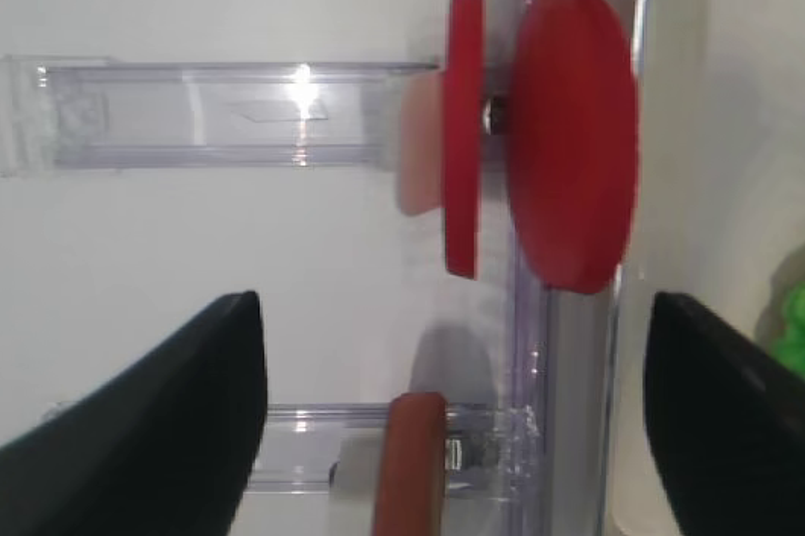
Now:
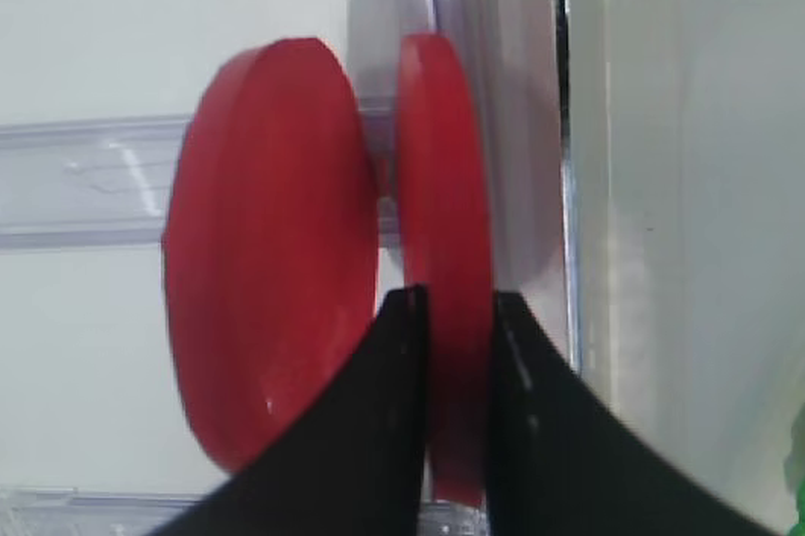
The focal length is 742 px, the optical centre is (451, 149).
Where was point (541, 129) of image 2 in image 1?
hidden
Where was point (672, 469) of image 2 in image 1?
on the gripper
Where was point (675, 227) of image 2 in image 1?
[680, 163]
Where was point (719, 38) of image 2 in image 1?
[717, 27]
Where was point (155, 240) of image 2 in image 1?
[284, 164]
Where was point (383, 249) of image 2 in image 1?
hidden
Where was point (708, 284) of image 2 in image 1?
[700, 209]
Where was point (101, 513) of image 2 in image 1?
hidden
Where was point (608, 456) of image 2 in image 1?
on the gripper
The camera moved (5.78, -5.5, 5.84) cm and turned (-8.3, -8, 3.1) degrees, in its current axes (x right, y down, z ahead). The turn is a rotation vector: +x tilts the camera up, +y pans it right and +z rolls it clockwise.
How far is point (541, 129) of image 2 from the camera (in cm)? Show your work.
Same point in image 1: hidden, so can't triangulate
Estimated depth ≈ 17.5 cm
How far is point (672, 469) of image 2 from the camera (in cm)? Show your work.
Same point in image 1: it moves with the camera, so can't triangulate
Estimated depth ≈ 7.1 cm
